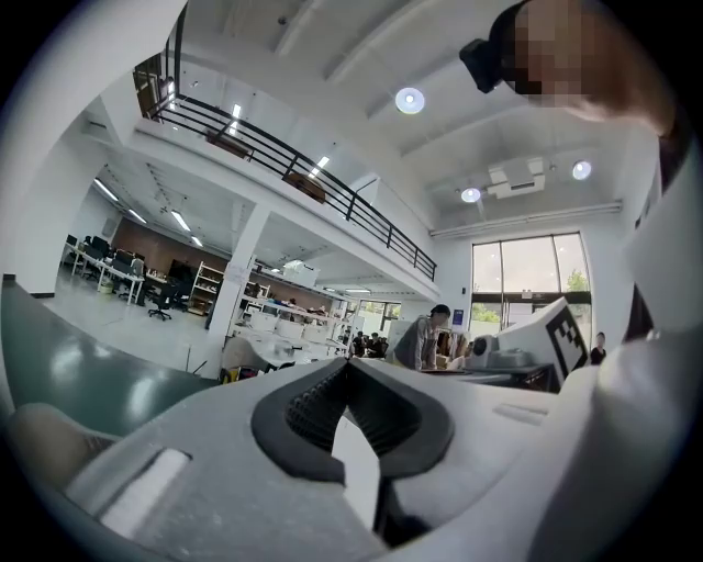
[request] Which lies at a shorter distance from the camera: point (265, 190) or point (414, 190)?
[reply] Point (265, 190)
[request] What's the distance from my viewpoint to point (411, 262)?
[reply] 15.2 ft
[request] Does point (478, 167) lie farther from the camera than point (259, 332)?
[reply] Yes
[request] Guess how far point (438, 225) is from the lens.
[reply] 18.2 ft
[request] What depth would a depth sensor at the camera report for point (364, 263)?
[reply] 10.7 ft
